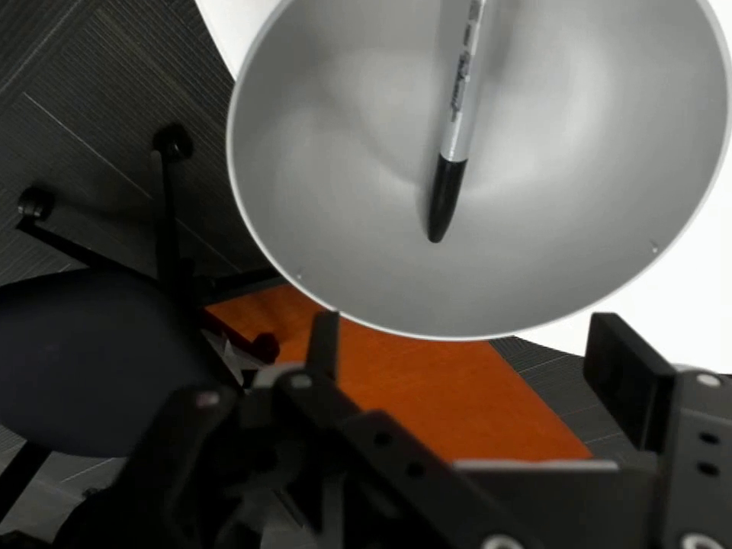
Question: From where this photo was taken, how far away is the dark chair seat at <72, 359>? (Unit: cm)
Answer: 86.9 centimetres

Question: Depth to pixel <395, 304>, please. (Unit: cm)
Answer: 25.5 centimetres

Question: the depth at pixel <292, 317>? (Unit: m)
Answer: 1.364 metres

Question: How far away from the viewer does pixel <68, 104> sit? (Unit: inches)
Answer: 41.3 inches

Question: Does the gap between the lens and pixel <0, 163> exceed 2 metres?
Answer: No

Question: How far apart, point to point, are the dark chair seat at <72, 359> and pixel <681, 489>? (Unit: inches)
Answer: 37.1 inches

